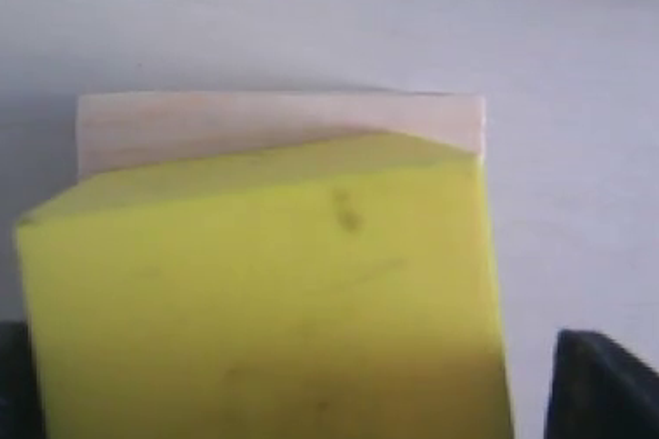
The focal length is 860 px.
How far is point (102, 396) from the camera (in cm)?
10.9
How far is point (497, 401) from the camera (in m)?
0.113
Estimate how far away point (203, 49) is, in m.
0.240
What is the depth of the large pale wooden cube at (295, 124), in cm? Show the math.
Physical size ≈ 8.0 cm
Endpoints: (75, 137), (485, 114)
Size in the image = √((485 − 75)² + (137 − 114)²) = 411 px
Depth = focal length × physical size ÷ size in the image = 860 × 8.0 ÷ 411 = 16.7 cm
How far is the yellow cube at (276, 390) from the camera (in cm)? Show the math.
Physical size ≈ 5.8 cm
Endpoints: (48, 422), (502, 360)
Size in the image = √((502 − 48)² + (422 − 360)²) = 458 px
Depth = focal length × physical size ÷ size in the image = 860 × 5.8 ÷ 458 = 10.9 cm
